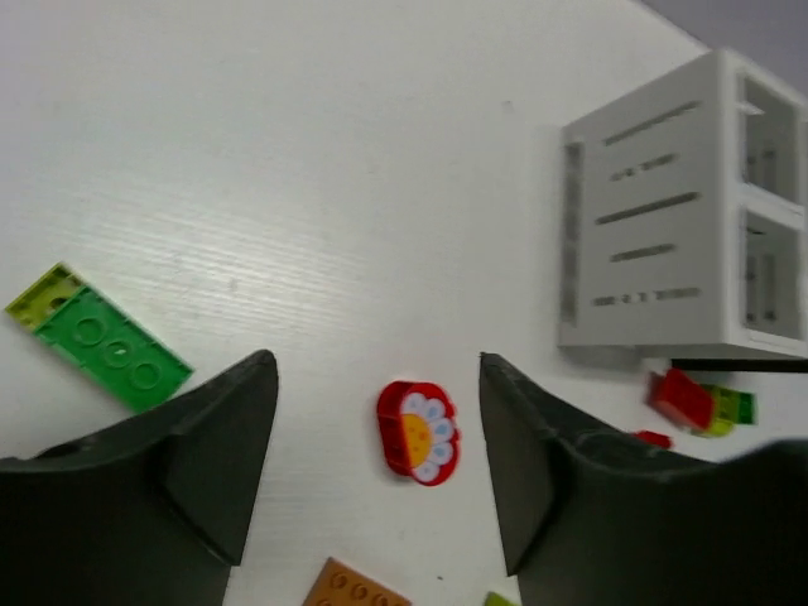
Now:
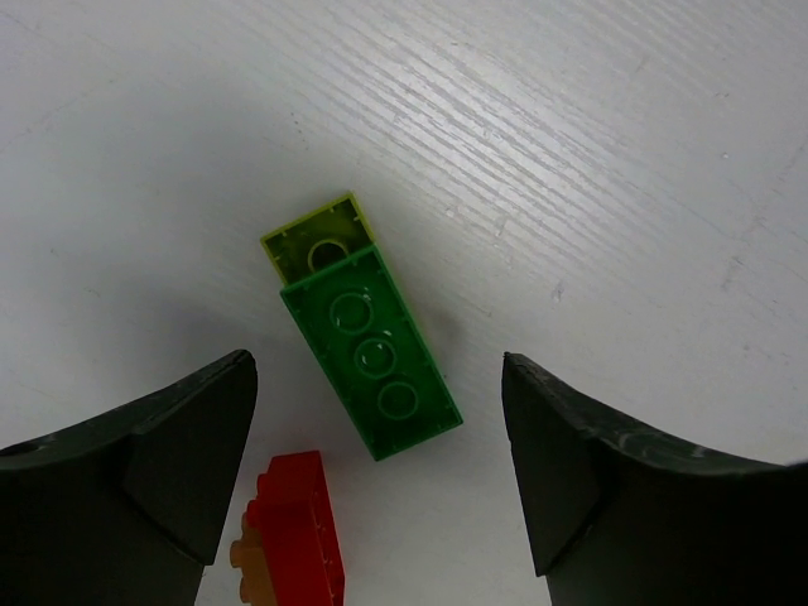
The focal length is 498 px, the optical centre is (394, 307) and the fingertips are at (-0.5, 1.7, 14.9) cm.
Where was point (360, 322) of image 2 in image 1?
[97, 335]
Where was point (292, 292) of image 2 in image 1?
[42, 328]
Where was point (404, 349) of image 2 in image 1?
[136, 341]
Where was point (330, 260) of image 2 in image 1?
[61, 303]
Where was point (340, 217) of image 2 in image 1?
[59, 280]
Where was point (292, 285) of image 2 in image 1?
[41, 324]
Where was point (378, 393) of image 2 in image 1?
[130, 374]
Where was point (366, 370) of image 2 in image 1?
[115, 363]
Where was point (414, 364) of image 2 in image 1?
[148, 348]
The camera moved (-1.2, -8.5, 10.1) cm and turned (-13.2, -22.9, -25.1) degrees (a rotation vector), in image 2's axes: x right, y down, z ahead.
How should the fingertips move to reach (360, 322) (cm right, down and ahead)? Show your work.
In image 1: (97, 335)
Lens distortion: small
With the camera's turn undone = (97, 335) rotated by (13.2, 22.9, 25.1) degrees = (352, 149)
Parallax in y = 149 − 322 = -173 px
Pixels from centre = 149 − 307 = -158 px
Depth = (focal length × move down − pixels from centre × move ahead) ÷ parallax = (498 × (-8.5) − (-158) × 10.1) ÷ (-173) = (-4233 − (-1595.8)) ÷ (-173) = -2637.2 ÷ (-173) = 15.2 cm
Right of the camera = (x − centre x) × depth ÷ focal length = (360 − 394) × 15.2 ÷ 498 = -1.0 cm
Down from the camera = (y − centre y) × depth ÷ focal length = (322 − 307) × 15.2 ÷ 498 = 0.5 cm
From the fingertips = (right, down, depth) − fingertips = (-1.0, 0.5, 15.2) − (-0.5, 1.7, 14.9) = (-0.5, -1.2, 0.3) cm
Between the fingers? maybe
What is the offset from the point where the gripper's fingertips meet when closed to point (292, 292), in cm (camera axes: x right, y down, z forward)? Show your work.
In image 1: (42, 328)
Lens distortion: small
With the camera's turn undone = (42, 328) rotated by (13.2, 22.9, 25.1) degrees = (315, 126)
Parallax in y = 126 − 292 = -166 px
Pixels from centre = 126 − 307 = -181 px
Depth = (focal length × move down − pixels from centre × move ahead) ÷ parallax = (498 × (-8.5) − (-181) × 10.1) ÷ (-166) = (-4233 − (-1828.1)) ÷ (-166) = -2404.9 ÷ (-166) = 14.5 cm
Right of the camera = (x − centre x) × depth ÷ focal length = (292 − 394) × 14.5 ÷ 498 = -3.0 cm
Down from the camera = (y − centre y) × depth ÷ focal length = (292 − 307) × 14.5 ÷ 498 = -0.4 cm
From the fingertips = (right, down, depth) − fingertips = (-3.0, -0.4, 14.5) − (-0.5, 1.7, 14.9) = (-2.5, -2.1, -0.4) cm
Between the fingers? maybe
